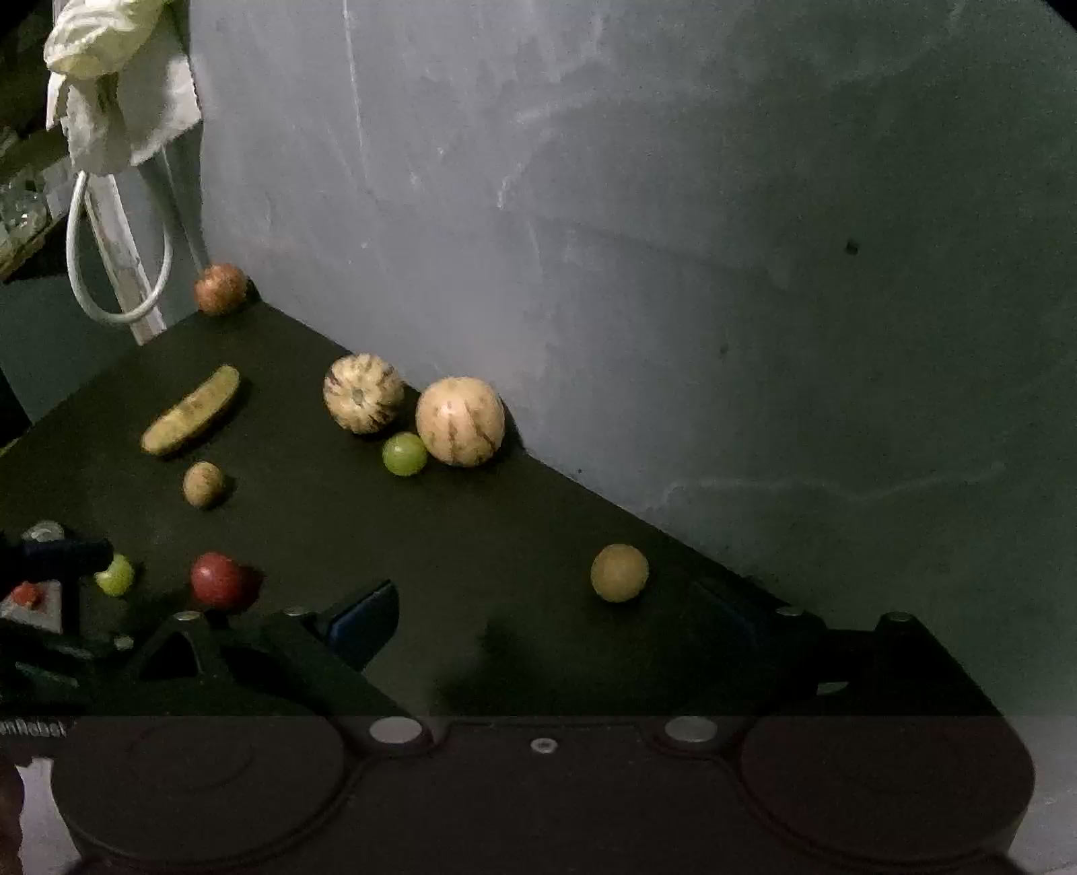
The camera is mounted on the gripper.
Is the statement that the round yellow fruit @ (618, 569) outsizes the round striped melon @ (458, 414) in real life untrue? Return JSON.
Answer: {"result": "yes"}
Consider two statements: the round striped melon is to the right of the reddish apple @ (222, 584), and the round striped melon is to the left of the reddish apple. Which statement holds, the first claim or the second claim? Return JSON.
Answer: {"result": "the first claim"}
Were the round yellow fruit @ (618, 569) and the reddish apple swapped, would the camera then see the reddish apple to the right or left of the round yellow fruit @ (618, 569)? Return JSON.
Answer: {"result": "right"}
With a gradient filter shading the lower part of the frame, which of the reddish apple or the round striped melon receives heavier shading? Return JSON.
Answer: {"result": "the reddish apple"}
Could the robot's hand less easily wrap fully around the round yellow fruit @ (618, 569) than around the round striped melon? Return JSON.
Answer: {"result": "no"}
